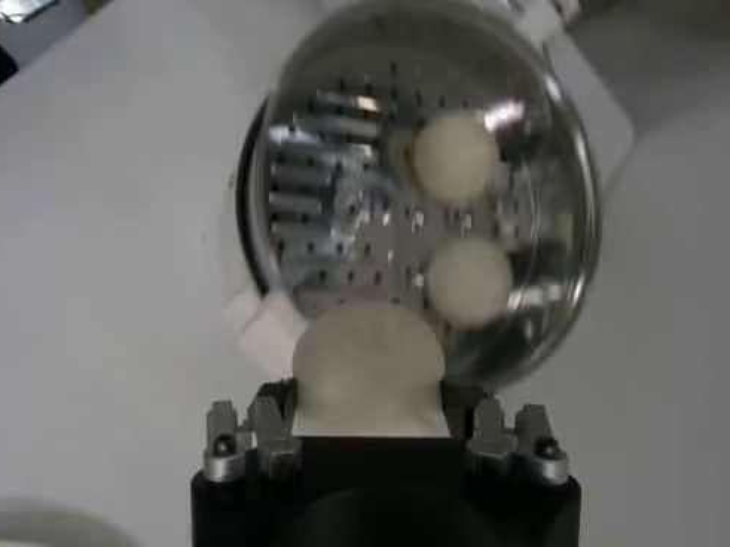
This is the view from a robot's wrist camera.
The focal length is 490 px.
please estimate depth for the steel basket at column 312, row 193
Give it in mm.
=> 390 mm.
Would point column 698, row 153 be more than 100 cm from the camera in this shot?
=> No.
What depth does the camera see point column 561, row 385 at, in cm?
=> 59.7 cm.
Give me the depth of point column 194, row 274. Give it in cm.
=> 48.9 cm.
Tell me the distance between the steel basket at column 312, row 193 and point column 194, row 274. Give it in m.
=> 0.177 m.
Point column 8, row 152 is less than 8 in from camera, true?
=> No.
